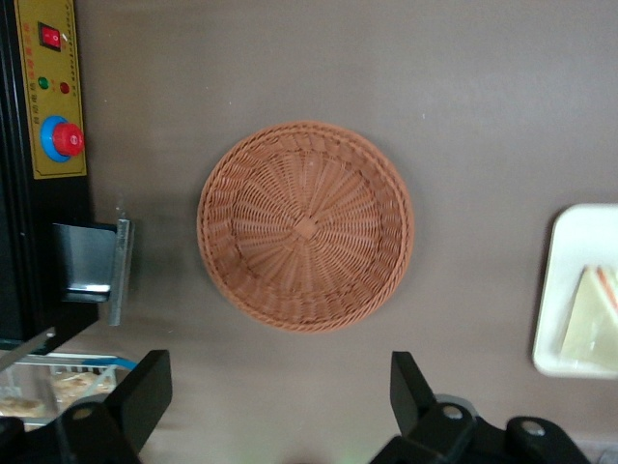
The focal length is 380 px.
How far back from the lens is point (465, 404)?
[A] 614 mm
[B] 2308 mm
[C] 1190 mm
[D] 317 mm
A
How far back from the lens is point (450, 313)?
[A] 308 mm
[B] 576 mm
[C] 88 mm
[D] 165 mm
B
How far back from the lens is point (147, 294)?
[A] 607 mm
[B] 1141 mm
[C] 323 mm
A
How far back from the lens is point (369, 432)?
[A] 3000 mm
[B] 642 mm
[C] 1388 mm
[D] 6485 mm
B
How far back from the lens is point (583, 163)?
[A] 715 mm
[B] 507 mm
B
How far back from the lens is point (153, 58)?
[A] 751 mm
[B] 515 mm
B
